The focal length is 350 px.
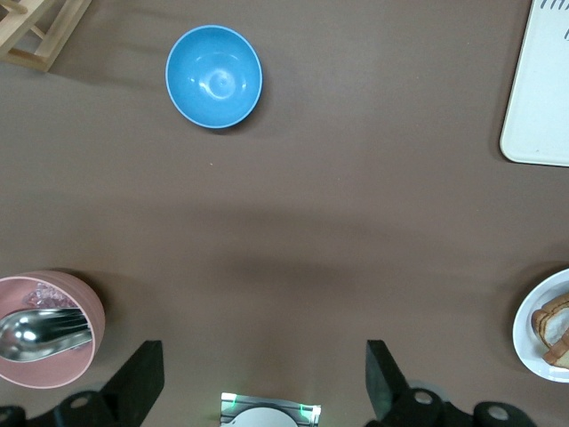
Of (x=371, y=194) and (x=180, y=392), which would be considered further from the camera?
(x=180, y=392)

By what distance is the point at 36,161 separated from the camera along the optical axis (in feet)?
1.838

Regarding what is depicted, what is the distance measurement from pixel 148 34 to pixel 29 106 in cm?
22.3

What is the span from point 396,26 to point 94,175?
0.527 metres

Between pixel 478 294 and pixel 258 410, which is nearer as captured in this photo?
pixel 478 294

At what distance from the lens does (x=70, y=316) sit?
22.98 inches

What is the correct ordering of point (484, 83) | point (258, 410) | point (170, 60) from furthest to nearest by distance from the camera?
1. point (258, 410)
2. point (484, 83)
3. point (170, 60)

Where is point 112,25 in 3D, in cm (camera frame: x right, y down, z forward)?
(-26.1, -28.7, 50.9)

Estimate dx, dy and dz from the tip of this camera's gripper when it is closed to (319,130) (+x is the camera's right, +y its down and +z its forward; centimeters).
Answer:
(6.1, -19.9, 37.5)

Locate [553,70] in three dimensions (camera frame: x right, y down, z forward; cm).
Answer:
(39.7, -21.9, 51.0)

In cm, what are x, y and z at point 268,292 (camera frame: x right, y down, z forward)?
(-3.4, 13.2, 60.8)

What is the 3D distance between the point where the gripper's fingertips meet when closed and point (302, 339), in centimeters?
49.4

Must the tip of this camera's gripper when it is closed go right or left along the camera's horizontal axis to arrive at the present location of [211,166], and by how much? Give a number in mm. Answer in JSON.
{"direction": "left", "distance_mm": 113}

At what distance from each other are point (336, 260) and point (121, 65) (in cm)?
46.1

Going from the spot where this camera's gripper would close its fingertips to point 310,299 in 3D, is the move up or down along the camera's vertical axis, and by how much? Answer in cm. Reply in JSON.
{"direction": "down", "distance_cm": 8.3}

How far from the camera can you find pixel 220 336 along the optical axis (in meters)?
0.632

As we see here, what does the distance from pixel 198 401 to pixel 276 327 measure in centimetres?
22.7

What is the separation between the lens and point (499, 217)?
0.568 metres

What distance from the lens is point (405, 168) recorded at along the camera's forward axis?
551 mm

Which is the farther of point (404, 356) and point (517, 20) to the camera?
point (404, 356)

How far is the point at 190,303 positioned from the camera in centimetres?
61.7

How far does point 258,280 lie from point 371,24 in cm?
44.2

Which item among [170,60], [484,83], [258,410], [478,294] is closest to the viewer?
[170,60]

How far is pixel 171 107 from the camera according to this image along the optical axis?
21.08 inches

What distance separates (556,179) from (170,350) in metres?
0.728

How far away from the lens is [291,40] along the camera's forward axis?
509 mm

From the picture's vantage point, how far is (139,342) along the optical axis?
0.639 m
